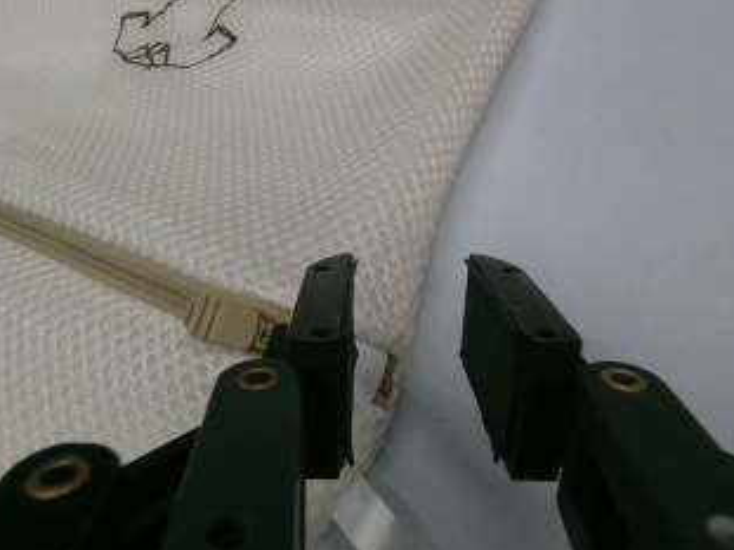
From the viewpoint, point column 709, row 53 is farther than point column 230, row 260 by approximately 32 millimetres.
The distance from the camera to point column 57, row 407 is 127 millimetres.
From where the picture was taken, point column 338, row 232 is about 145 millimetres away.
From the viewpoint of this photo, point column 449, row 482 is 121 millimetres away.
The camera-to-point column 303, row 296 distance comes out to 92 millimetres.
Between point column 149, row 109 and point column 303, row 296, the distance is 151 millimetres.
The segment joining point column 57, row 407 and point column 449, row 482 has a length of 98 millimetres.
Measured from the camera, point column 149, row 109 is 203 millimetres away.
